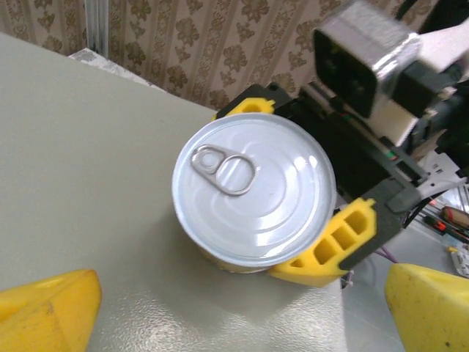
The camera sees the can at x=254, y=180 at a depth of 13cm.
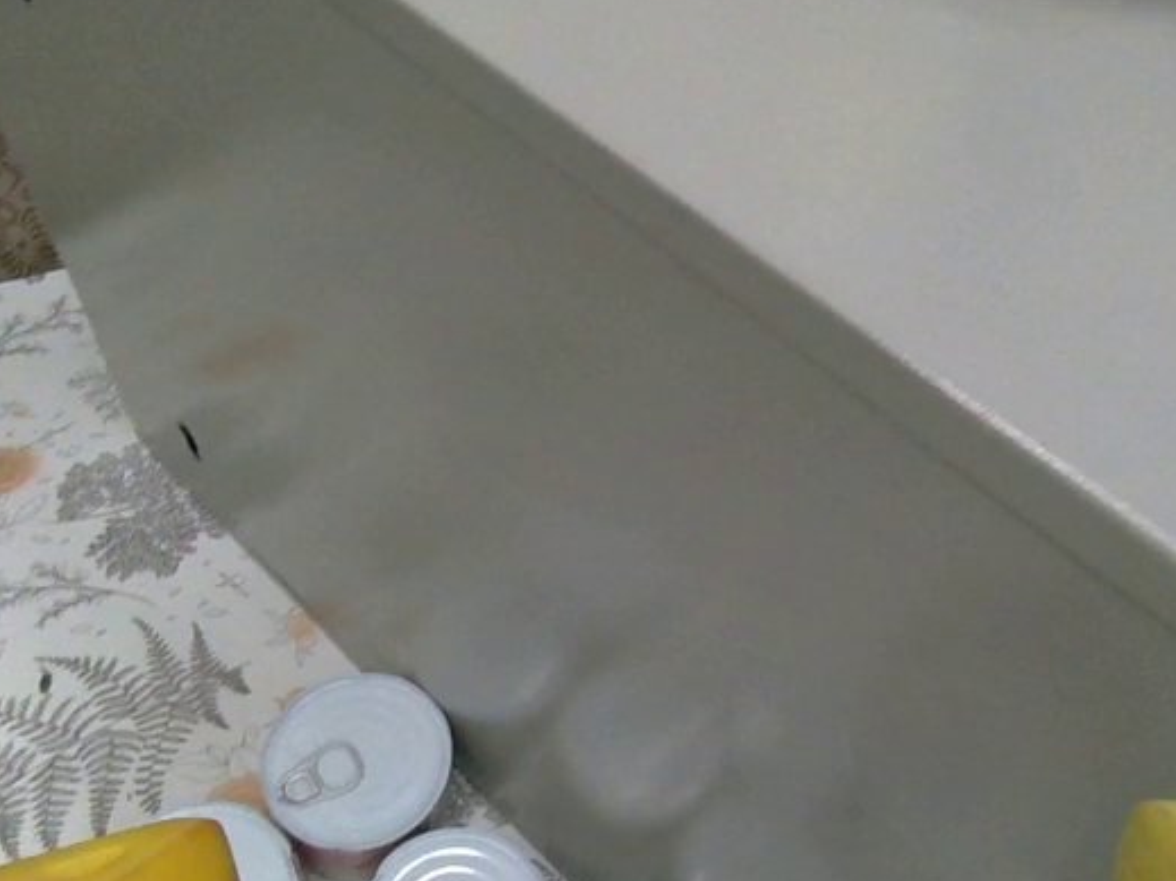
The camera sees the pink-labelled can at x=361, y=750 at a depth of 36cm.
